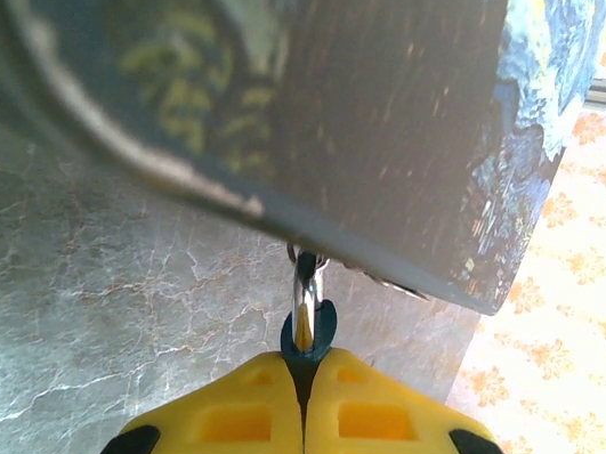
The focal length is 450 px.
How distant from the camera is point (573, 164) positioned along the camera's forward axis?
696 millimetres

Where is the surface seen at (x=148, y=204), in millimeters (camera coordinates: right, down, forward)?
(-40, -6, 115)

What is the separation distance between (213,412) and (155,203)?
0.063 m

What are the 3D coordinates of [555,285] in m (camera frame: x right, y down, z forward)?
(0.368, 0.085, 0.657)

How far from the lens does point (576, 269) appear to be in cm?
65.1

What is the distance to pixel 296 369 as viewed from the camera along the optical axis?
8.5 cm

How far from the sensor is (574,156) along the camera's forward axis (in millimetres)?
699

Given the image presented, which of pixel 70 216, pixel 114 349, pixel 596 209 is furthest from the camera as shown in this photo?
pixel 596 209

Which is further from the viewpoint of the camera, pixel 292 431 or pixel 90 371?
pixel 90 371

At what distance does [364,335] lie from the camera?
272mm

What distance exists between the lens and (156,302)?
128 millimetres

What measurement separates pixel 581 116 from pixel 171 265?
77.9 cm

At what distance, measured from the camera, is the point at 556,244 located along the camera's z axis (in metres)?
0.673

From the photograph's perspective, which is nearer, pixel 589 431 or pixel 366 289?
pixel 366 289

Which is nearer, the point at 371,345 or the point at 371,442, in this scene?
the point at 371,442

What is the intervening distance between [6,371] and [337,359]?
0.074m

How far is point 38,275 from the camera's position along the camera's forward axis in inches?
3.83

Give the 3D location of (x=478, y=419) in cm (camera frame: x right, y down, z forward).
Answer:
(25.0, 27.3, 64.6)

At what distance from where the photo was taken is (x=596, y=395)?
59.7cm

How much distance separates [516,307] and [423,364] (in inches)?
12.62

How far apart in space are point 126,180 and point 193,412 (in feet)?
0.200

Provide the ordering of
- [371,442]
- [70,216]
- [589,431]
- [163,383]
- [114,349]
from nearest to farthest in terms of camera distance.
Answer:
[371,442], [70,216], [114,349], [163,383], [589,431]

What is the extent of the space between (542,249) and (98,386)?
2.284ft
